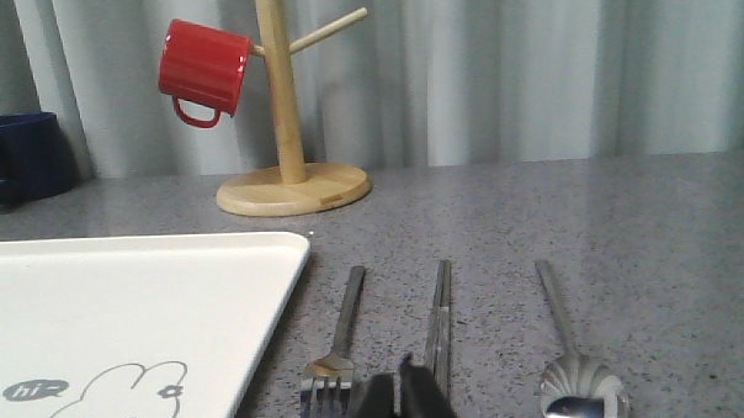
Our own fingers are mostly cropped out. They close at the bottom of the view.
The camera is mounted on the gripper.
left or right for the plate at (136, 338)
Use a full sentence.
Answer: Horizontally, the plate at (136, 338) is offset from the gripper to the left.
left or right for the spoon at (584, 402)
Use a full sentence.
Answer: Horizontally, the spoon at (584, 402) is offset from the gripper to the right.
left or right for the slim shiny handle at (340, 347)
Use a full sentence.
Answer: Horizontally, the slim shiny handle at (340, 347) is offset from the gripper to the left.
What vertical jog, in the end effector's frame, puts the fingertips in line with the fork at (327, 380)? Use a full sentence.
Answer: In the end effector's frame, the vertical correction needed to align with the fork at (327, 380) is 8.3 centimetres down.
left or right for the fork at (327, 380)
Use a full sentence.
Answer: Horizontally, the fork at (327, 380) is offset from the gripper to the left.
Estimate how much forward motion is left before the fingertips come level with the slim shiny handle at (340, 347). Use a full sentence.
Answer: Along the gripper's pointing direction, the slim shiny handle at (340, 347) lies ahead of the fingertips by 19.0 centimetres.
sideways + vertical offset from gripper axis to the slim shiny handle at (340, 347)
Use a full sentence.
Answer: The alignment correction needed for the slim shiny handle at (340, 347) in gripper coordinates is 3.1 centimetres left and 9.3 centimetres down.
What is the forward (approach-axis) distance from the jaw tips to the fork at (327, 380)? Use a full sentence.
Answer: Moving straight along its axis, the tool tip reaches the level of the fork at (327, 380) after 14.1 centimetres.
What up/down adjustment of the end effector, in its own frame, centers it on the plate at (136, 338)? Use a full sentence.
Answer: The up/down offset of the plate at (136, 338) from the tool axis, in the gripper's own frame, is 9.9 centimetres down.
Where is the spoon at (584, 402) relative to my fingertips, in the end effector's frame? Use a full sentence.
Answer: In the end effector's own frame, reaching the spoon at (584, 402) takes a move of 8.0 centimetres right, 8.3 centimetres down and 12.6 centimetres forward.
